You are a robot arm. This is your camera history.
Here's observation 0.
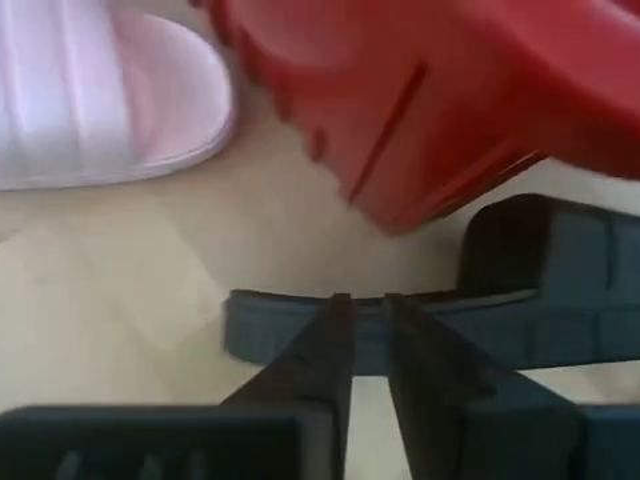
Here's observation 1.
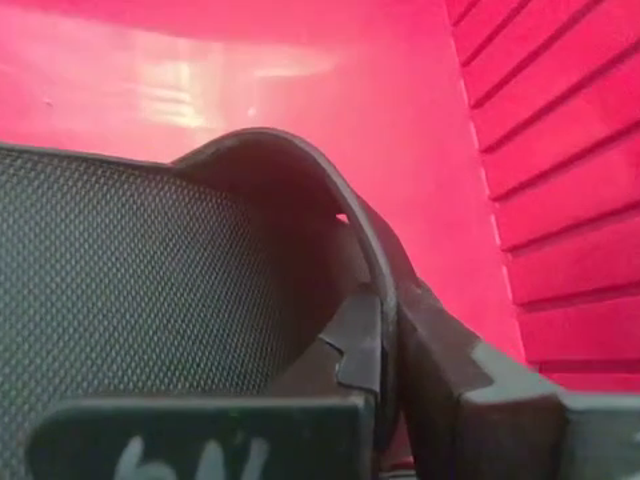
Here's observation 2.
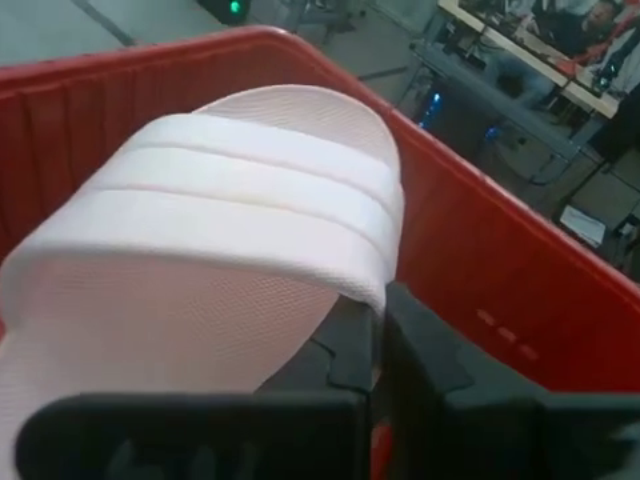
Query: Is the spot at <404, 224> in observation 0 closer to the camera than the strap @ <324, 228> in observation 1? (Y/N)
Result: N.
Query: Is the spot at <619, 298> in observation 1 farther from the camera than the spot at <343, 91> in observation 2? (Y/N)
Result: N.
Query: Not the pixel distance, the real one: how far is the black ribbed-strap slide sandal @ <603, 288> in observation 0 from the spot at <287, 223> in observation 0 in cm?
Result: 16.5 centimetres.
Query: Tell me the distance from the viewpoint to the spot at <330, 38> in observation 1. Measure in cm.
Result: 26.9 centimetres.
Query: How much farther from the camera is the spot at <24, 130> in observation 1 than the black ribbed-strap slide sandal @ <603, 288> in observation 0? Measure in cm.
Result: 3.3 centimetres.
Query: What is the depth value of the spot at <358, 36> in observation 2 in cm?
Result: 431.1 centimetres.
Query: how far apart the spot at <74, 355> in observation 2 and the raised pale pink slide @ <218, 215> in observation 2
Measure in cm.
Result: 5.8 centimetres.
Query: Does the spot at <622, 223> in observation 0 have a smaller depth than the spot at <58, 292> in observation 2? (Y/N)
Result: N.
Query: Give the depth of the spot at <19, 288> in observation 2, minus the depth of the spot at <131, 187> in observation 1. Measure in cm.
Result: -3.7 centimetres.
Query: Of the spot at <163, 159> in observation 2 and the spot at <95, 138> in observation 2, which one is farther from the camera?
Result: The spot at <95, 138> in observation 2.
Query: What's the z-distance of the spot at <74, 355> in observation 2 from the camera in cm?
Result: 12.0 centimetres.
